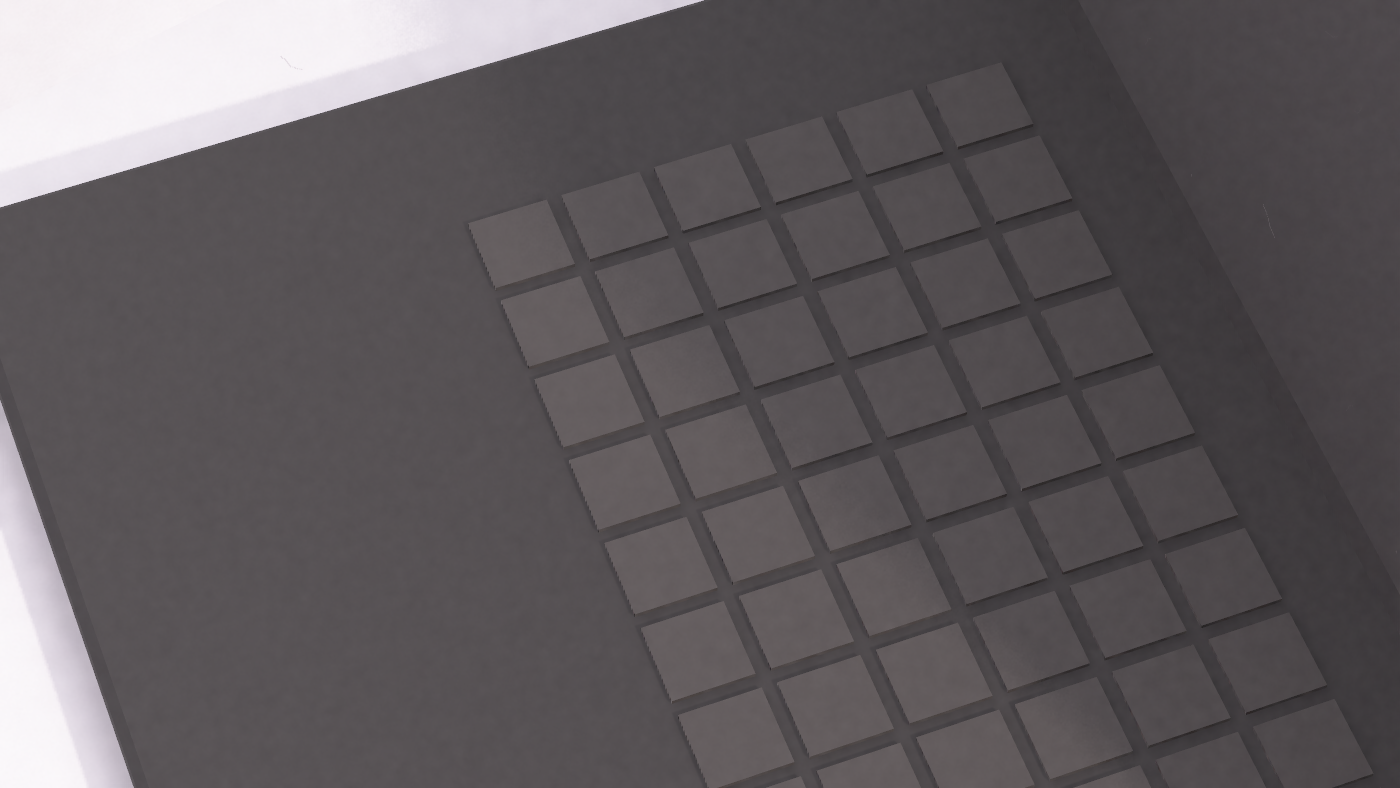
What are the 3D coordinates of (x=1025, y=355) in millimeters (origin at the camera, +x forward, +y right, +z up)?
(789, 61, 7)

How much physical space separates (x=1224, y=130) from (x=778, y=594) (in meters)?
0.120

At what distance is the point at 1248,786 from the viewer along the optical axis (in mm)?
740

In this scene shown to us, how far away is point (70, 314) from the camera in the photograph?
0.793 metres

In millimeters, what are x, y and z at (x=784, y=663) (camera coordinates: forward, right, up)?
(752, 15, -48)

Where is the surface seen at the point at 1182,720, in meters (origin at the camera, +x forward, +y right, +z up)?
(0.747, 0.086, -0.058)

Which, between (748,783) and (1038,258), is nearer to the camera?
(748,783)

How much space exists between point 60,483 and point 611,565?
103mm

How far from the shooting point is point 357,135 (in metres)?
0.816

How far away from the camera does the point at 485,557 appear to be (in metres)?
0.765

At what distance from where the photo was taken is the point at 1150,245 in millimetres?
804

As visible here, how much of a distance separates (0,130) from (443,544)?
0.137 meters

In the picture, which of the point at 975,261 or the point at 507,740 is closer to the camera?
the point at 507,740

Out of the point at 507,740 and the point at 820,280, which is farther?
the point at 820,280

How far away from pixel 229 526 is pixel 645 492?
0.251ft

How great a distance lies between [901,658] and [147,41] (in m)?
0.209

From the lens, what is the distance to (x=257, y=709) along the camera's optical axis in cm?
74.7

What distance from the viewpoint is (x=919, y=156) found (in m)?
0.813

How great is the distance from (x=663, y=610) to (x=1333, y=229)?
0.453 ft

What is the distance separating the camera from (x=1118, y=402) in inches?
30.83

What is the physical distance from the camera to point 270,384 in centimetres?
78.5
